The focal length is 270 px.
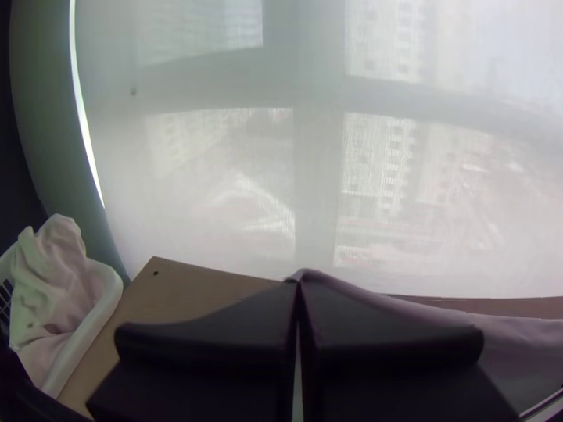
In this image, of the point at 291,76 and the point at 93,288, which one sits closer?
the point at 93,288

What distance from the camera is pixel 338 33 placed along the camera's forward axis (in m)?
0.32

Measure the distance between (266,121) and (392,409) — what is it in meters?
0.43

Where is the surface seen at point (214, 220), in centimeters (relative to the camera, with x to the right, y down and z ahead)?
(-13.7, 2.0, 54.1)

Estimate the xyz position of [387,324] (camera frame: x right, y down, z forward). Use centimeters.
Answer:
(2.2, 2.4, 4.9)

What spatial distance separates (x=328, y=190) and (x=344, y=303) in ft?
1.30

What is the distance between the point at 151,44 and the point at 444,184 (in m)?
0.57

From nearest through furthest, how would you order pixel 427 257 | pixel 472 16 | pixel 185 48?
pixel 472 16, pixel 185 48, pixel 427 257

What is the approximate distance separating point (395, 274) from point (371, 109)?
32.8cm

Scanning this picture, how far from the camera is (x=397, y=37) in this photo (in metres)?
0.30

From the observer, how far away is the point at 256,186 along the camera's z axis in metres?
0.48

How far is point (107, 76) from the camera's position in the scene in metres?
0.43

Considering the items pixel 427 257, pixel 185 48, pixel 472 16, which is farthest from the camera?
pixel 427 257

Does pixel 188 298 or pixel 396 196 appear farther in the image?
pixel 396 196

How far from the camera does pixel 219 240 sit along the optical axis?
1.844 feet

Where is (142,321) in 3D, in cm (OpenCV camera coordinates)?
(-14.4, 11.2, 23.4)

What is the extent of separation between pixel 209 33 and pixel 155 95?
156 mm

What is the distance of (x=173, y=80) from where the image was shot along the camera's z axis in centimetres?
40.9

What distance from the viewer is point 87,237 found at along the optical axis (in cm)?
73.4

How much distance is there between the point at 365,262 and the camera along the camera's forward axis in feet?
1.67

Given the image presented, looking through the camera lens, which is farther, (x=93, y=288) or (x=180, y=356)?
(x=93, y=288)

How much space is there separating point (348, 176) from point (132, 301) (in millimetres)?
365

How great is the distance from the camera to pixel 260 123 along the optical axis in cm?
42.2
